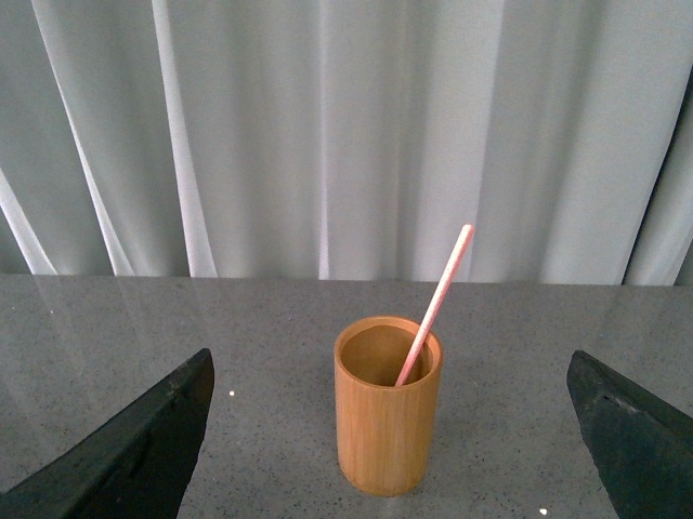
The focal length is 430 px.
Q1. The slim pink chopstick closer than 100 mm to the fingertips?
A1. no

